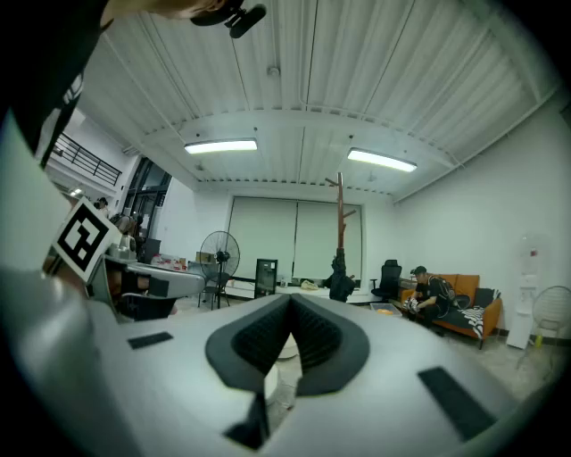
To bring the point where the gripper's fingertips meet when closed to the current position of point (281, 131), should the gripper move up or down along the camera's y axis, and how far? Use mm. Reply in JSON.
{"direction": "up", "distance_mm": 1483}

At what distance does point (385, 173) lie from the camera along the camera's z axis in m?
2.452

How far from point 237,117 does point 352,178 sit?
2.609 m

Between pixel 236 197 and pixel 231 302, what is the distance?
2.675m

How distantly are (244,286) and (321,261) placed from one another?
1971 mm

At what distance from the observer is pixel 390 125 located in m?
1.335

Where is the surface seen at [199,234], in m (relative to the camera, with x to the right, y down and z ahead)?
(-2.436, 0.216, 3.217)

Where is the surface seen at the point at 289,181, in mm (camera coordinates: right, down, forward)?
(-14, -1125, 3293)

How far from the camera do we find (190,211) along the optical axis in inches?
131.83

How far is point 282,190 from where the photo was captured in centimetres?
336.3

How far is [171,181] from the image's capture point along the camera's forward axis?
140.86 inches

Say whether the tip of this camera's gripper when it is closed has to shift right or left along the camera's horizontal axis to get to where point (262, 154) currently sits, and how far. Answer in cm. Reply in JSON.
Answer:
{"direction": "left", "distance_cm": 50.9}

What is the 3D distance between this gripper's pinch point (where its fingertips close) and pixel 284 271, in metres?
3.251

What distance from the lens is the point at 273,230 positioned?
3388 mm

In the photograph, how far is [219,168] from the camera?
109.77 inches

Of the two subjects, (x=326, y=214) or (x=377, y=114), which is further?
(x=326, y=214)

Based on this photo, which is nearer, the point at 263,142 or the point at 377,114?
the point at 377,114

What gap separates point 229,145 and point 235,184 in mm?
1831

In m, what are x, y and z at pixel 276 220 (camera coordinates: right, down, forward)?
(-0.358, -0.138, 3.438)

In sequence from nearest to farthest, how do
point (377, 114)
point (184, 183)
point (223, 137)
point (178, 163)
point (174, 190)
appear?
point (377, 114) → point (223, 137) → point (178, 163) → point (184, 183) → point (174, 190)

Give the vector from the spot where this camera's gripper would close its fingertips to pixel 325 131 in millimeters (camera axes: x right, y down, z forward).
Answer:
(523, -1445, 1604)

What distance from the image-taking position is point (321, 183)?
10.697 feet

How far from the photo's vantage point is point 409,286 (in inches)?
87.59

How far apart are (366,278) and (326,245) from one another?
1.303 meters

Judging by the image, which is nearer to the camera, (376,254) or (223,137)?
(223,137)

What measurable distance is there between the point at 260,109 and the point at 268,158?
3.416 feet

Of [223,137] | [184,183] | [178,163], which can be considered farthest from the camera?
[184,183]
